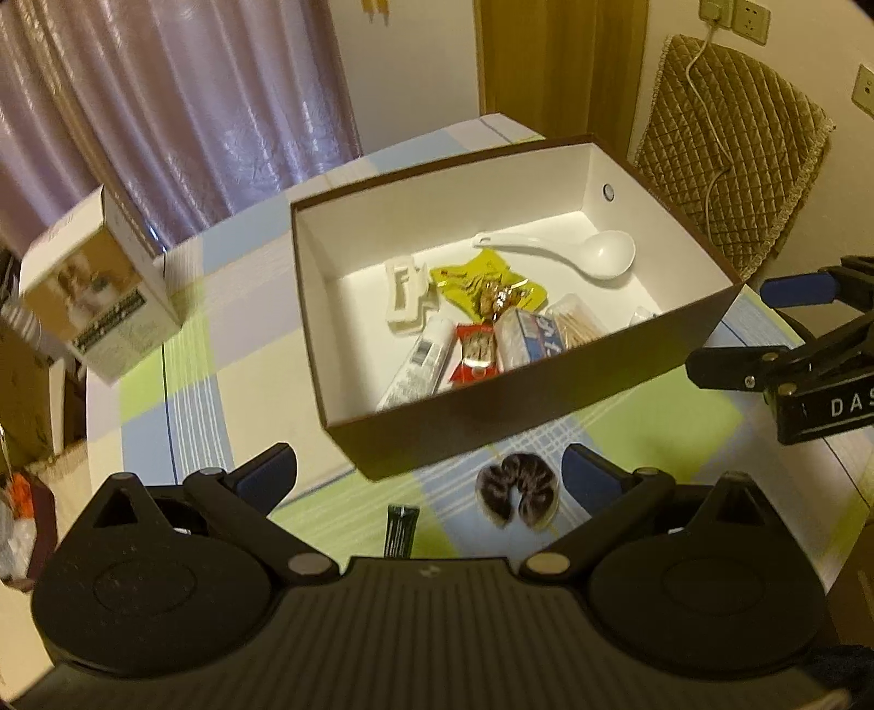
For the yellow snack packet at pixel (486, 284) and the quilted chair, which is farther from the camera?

the quilted chair

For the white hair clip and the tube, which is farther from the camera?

the white hair clip

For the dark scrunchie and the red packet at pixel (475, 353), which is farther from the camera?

the red packet

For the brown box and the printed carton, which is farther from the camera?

the printed carton

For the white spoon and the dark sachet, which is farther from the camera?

the white spoon

